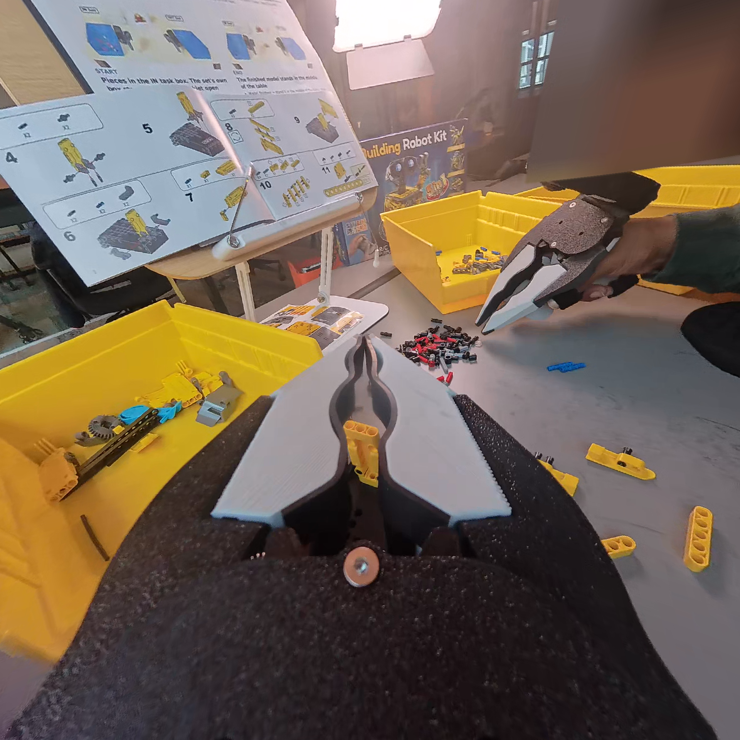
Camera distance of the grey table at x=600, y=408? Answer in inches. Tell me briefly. Measured from the camera, the grey table at x=600, y=408 is 10.6 inches away.
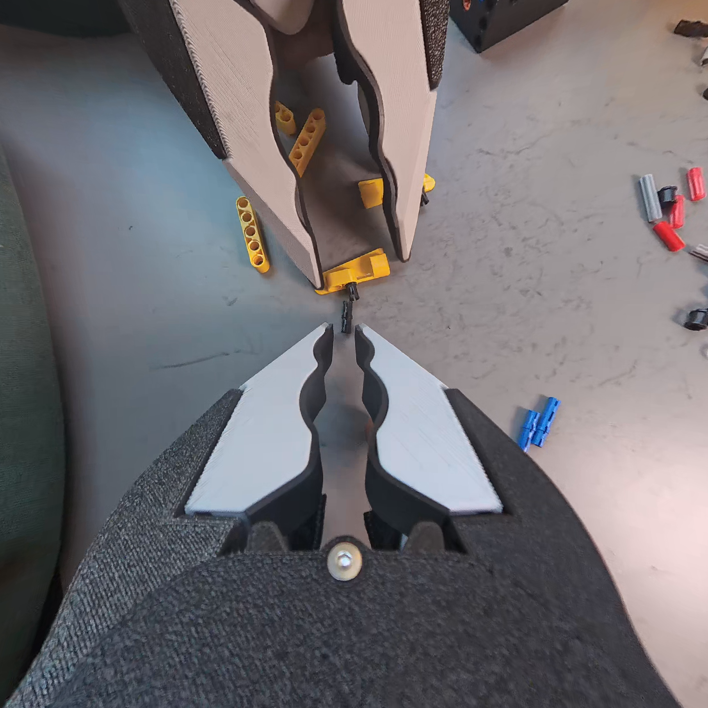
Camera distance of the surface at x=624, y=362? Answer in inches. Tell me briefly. Measured from the camera, the surface at x=624, y=362 is 6.0 inches away.
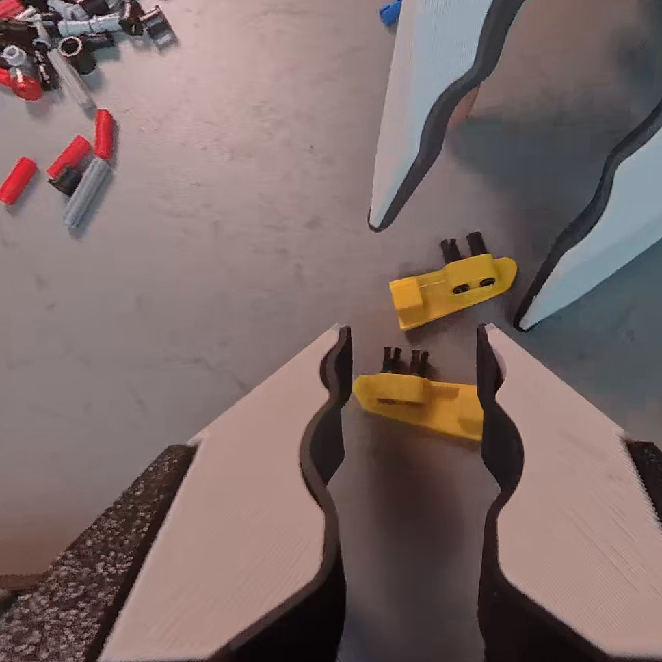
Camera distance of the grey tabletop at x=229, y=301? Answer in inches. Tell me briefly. Measured from the camera, the grey tabletop at x=229, y=301 is 7.0 inches away.
